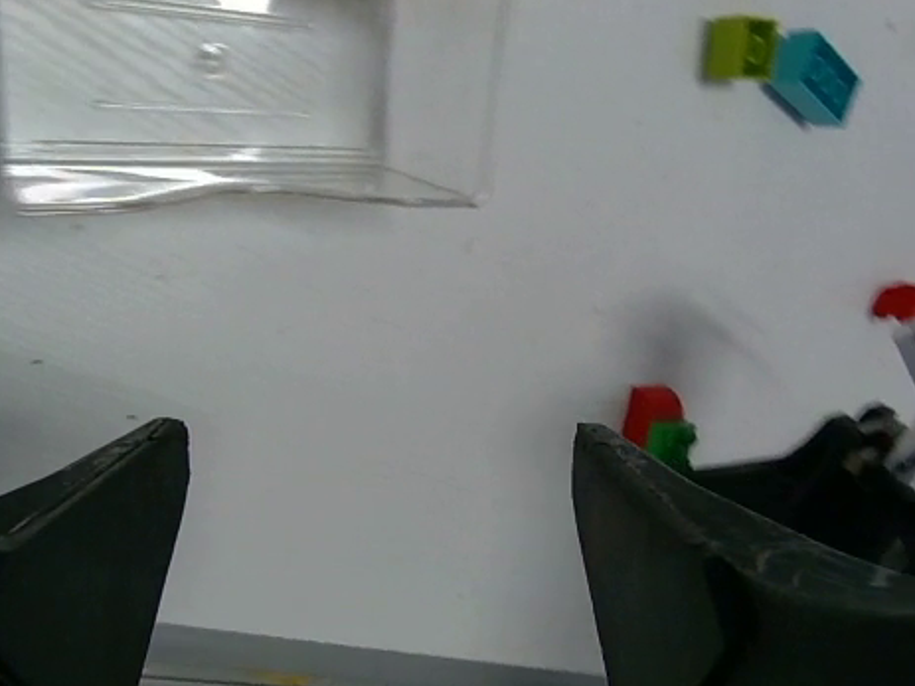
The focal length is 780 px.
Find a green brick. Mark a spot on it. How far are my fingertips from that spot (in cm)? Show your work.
Where the fingertips would meet: pixel (376, 439), depth ≈ 14.9 cm
Green brick: pixel (742, 42), depth ≈ 40.3 cm
Ahead = object depth - fingertip depth = 40.3 - 14.9 = 25.4 cm
Right of the fingertips ≈ 18.2 cm
Down from the fingertips ≈ -17.9 cm
Straight-line distance = √(ahead² + right² + down²) = √(25.4² + 18.2² + (-17.9)²) = 36.0 cm
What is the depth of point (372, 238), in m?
0.332
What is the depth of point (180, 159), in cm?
27.8
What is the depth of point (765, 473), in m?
0.382
